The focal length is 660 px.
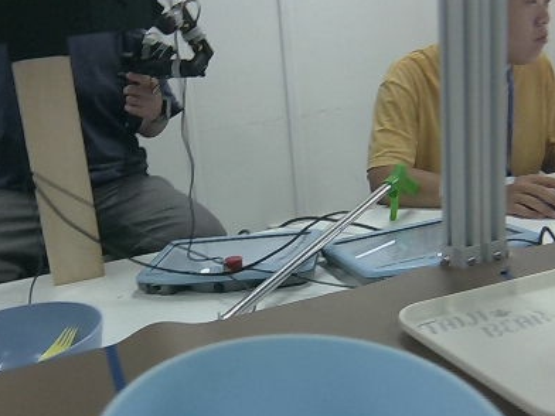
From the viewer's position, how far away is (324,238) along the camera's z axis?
108.9 cm

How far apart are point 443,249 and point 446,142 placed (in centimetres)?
11.7

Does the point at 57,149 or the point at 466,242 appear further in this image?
the point at 57,149

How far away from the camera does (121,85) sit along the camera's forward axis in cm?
131.4

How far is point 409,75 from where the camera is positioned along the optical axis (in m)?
1.585

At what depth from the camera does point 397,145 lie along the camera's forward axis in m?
1.522

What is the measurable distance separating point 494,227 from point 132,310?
552 mm

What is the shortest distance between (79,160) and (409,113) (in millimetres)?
791

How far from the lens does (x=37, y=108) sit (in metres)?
1.112

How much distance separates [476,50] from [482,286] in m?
0.236

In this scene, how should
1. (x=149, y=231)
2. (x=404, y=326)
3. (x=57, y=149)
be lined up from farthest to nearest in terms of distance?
(x=149, y=231), (x=57, y=149), (x=404, y=326)

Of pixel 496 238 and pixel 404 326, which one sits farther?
pixel 496 238

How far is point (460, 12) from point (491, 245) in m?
0.253

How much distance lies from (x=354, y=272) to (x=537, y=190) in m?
0.423

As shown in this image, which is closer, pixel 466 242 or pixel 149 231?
pixel 466 242

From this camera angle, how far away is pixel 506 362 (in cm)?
52.6

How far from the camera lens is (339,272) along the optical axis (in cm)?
106.5

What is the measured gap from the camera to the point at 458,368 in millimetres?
531

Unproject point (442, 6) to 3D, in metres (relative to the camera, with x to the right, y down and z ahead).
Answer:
(0.162, -0.199, 0.670)

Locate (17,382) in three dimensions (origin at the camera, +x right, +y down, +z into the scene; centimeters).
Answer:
(-24.8, 16.7, 61.2)

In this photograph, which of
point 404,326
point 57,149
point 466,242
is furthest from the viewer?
point 57,149

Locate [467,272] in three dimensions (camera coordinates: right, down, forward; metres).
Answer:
(0.209, 0.071, 0.735)

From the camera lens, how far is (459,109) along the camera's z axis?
694 mm
